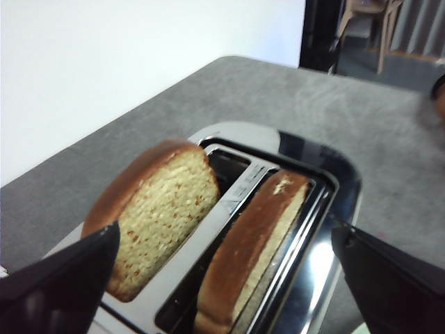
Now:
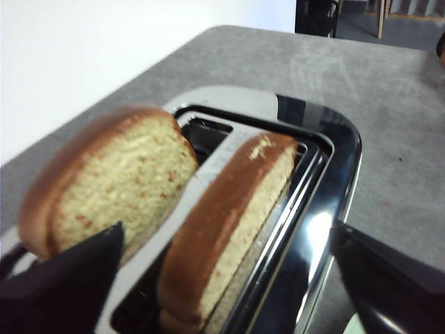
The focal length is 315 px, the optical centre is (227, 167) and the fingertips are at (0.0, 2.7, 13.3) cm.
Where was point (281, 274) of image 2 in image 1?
[294, 291]
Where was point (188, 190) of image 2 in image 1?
[212, 213]
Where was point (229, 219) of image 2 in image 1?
[259, 243]
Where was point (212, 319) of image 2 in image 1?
[236, 324]
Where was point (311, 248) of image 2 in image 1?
[318, 271]
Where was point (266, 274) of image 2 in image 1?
[281, 290]
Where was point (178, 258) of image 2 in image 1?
[218, 271]
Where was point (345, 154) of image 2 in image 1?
[347, 190]
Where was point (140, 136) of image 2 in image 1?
[179, 166]
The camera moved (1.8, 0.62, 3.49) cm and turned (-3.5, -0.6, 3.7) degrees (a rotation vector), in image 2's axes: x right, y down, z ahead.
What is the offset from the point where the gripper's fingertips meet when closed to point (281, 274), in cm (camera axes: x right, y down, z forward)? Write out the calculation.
In image 1: (294, 291)
Lens distortion: small
Without the rotation = (294, 291) rotated by (3.5, 0.6, -3.7) degrees = (303, 265)
Shift in x = 303 - 281 = 22 px
Pixels from centre = 303 - 227 = 76 px
Depth = (focal length * move right - pixels from centre * move ahead) / shift = (315 * 1.8 - 76 * 3.49) / 22 = (567 - 265.24) / 22 = 301.76 / 22 = 13.7 cm
Right of the camera = (x - centre x) * depth / focal length = (281 - 227) * 13.7 / 315 = 2.3 cm
Down from the camera = (y - centre y) * depth / focal length = (274 - 167) * 13.7 / 315 = 4.7 cm
Offset = (right, down, depth) - fingertips = (2.3, 4.7, 13.7) - (0.0, 2.7, 13.3) = (2.3, 2.0, 0.4) cm
Between the fingers? no
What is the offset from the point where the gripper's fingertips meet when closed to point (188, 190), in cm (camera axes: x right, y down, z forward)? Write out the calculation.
In image 1: (212, 213)
Lens distortion: small
Without the rotation = (212, 213) rotated by (3.5, 0.6, -3.7) degrees = (218, 194)
Shift in x = 218 - 188 = 30 px
Pixels from centre = 218 - 227 = -9 px
Depth = (focal length * move right - pixels from centre * move ahead) / shift = (315 * 1.8 - (-9) * 3.49) / 30 = (567 - (-31.41)) / 30 = 598.41 / 30 = 19.9 cm
Right of the camera = (x - centre x) * depth / focal length = (188 - 227) * 19.9 / 315 = -2.5 cm
Down from the camera = (y - centre y) * depth / focal length = (190 - 167) * 19.9 / 315 = 1.5 cm
Offset = (right, down, depth) - fingertips = (-2.5, 1.5, 19.9) - (0.0, 2.7, 13.3) = (-2.5, -1.2, 6.6) cm
Between the fingers? no
